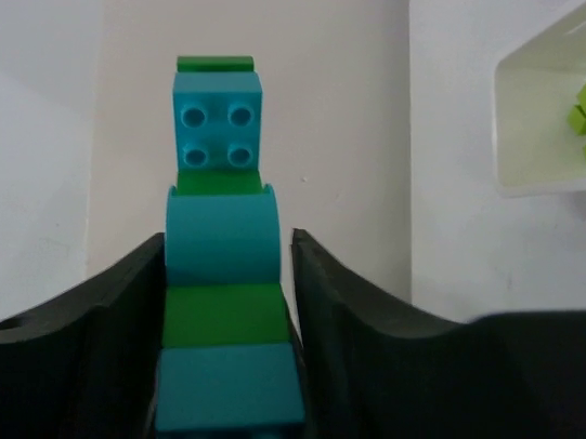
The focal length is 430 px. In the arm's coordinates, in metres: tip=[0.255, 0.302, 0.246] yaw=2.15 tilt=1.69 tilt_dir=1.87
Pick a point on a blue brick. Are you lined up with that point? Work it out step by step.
Blue brick: pixel (217, 106)
Where the gripper would land if lowered straight down: right of the image
Gap right in the image ≈ 0.008 m, ignoring height (the point only appears left of the landing spot because of the viewpoint)
Gap up in the image ≈ -0.046 m
Image right, in the arm's axes = (cos(yaw), sin(yaw)) = (cos(2.15), sin(2.15)) = (-0.547, 0.837)
Image up, in the arm's axes = (-sin(yaw), cos(yaw)) = (-0.837, -0.547)
Move = gap right × image right + gap up × image up = 0.008 × (-0.547, 0.837) + (-0.046) × (-0.837, -0.547) = (0.034, 0.032) m
New position = tip + move = (0.255, 0.302) + (0.034, 0.032) = (0.289, 0.334) m
Distance to move = √(0.034² + 0.032²) = 0.047 m
Lined up (within 0.02 m)? 0.047 ≥ 0.02, so no
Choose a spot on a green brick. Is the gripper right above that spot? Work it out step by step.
Green brick: pixel (234, 314)
Where the gripper would land if lowered straight down: right of the image
Gap right in the image ≈ -0.039 m
Gap up in the image ≈ -0.009 m
Image right, in the arm's axes = (cos(yaw), sin(yaw)) = (cos(2.15), sin(2.15)) = (-0.547, 0.837)
Image up, in the arm's axes = (-sin(yaw), cos(yaw)) = (-0.837, -0.547)
Move = gap right × image right + gap up × image up = -0.039 × (-0.547, 0.837) + (-0.009) × (-0.837, -0.547) = (0.029, -0.028) m
New position = tip + move = (0.255, 0.302) + (0.029, -0.028) = (0.284, 0.274) m
Distance to move = √(0.029² + (-0.028)²) = 0.040 m
Lined up (within 0.02 m)? 0.040 ≥ 0.02, so no
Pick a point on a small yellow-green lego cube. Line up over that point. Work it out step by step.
Small yellow-green lego cube: pixel (575, 119)
Where the gripper would land if lowered straight down: right of the image
Gap right in the image ≈ 0.159 m, ignoring height (the point only appears left of the landing spot because of the viewpoint)
Gap up in the image ≈ 0.022 m
Image right, in the arm's axes = (cos(yaw), sin(yaw)) = (cos(2.15), sin(2.15)) = (-0.547, 0.837)
Image up, in the arm's axes = (-sin(yaw), cos(yaw)) = (-0.837, -0.547)
Move = gap right × image right + gap up × image up = 0.159 × (-0.547, 0.837) + 0.022 × (-0.837, -0.547) = (-0.105, 0.121) m
New position = tip + move = (0.255, 0.302) + (-0.105, 0.121) = (0.150, 0.423) m
Distance to move = √((-0.105)² + 0.121²) = 0.160 m
Already lined up (within 0.02 m)? 0.160 ≥ 0.02, so no
